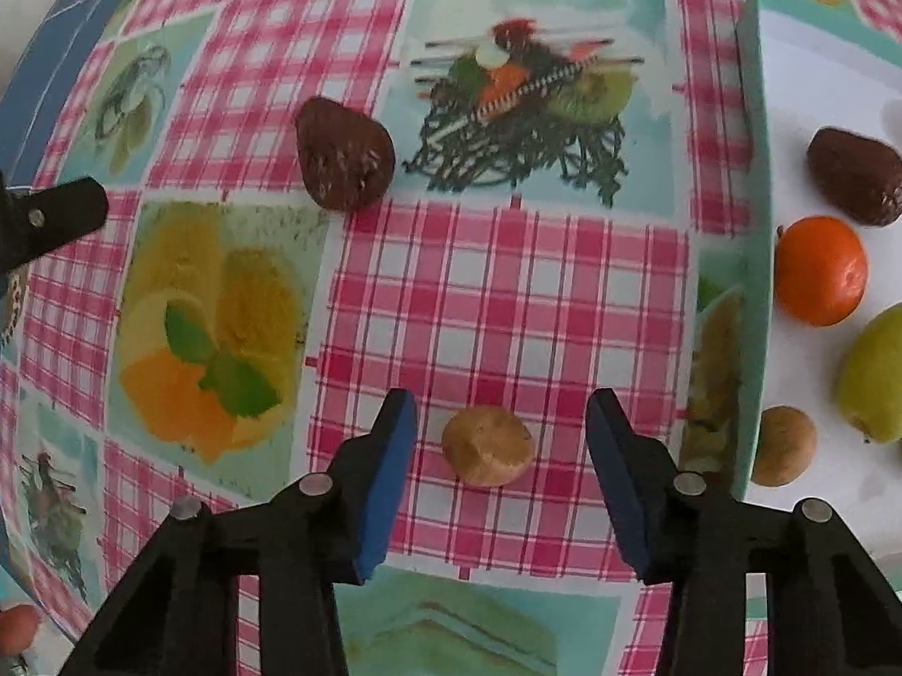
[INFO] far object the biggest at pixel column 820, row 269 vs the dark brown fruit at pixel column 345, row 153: dark brown fruit
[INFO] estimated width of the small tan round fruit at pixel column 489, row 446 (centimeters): 2.7
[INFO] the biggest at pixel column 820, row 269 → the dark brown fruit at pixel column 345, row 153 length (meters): 0.152
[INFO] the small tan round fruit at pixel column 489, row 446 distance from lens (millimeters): 117
